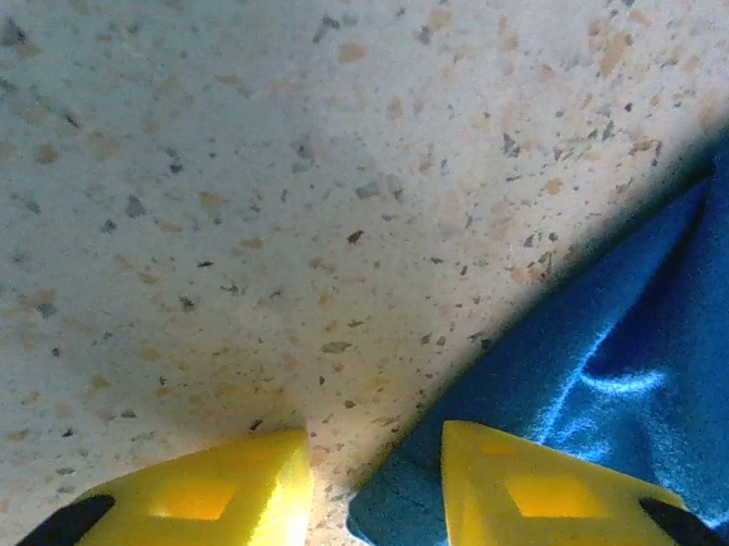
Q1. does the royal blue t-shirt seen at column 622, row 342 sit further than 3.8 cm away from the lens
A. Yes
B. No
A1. A

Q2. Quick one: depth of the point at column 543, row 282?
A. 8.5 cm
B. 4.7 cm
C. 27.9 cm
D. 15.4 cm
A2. A

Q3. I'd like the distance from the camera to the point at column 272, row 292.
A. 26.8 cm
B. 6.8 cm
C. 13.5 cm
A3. B

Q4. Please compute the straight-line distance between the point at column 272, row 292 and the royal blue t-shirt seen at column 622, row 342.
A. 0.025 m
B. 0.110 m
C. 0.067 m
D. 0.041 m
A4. C

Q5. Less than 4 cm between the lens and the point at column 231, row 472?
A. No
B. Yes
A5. A

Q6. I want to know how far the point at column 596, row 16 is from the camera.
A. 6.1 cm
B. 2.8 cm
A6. A

